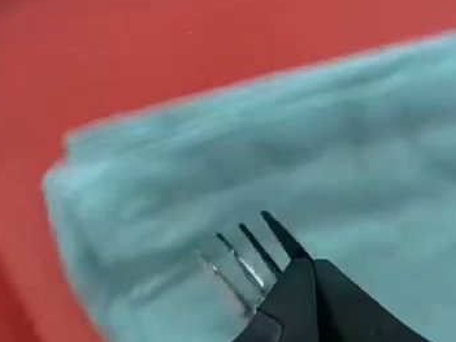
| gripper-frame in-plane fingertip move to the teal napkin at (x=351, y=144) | right by 1 cm / up by 3 cm |
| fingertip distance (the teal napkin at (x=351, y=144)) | 4 cm |
